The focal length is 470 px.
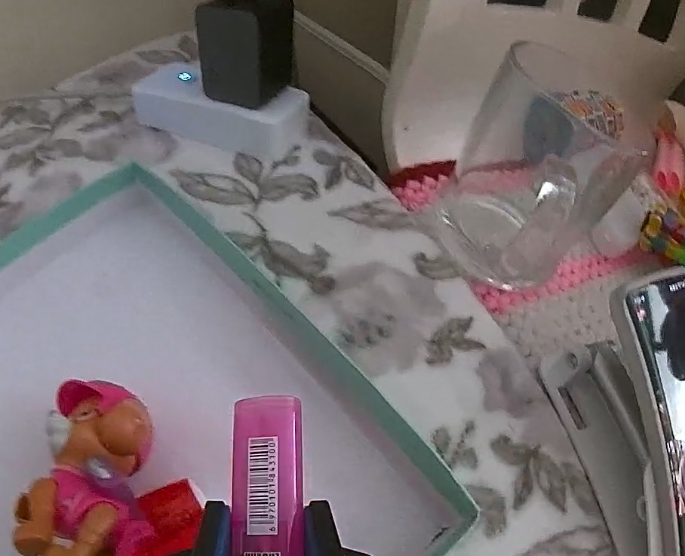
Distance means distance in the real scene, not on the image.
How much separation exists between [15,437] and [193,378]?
0.285 feet

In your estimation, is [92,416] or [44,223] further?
[44,223]

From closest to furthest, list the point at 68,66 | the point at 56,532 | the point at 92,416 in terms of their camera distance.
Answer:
1. the point at 56,532
2. the point at 92,416
3. the point at 68,66

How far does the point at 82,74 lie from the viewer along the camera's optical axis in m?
0.349

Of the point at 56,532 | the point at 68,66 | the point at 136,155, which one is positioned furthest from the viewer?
the point at 68,66

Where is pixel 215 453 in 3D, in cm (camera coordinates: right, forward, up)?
(-4.9, 16.6, -6.8)

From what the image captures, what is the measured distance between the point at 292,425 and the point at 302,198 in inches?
6.41

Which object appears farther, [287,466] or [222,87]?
[222,87]

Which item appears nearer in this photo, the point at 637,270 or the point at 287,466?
the point at 287,466

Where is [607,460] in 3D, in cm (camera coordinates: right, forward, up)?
(13.1, 18.4, -7.6)

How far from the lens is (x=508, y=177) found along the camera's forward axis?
20.4 cm

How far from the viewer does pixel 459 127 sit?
0.291 meters

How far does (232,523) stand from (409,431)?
74mm

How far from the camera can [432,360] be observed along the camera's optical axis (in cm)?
20.4

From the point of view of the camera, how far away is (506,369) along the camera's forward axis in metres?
0.207

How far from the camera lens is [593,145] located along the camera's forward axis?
164 millimetres

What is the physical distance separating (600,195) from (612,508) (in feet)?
0.452

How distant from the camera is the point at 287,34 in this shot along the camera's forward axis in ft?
0.791

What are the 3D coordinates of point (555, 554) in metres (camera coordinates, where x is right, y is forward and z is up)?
(0.096, 0.157, -0.108)

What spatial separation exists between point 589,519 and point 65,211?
0.293m

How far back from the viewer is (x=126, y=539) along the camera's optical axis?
0.351ft

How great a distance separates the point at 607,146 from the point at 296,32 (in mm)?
346

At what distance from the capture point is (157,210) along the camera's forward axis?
0.232m
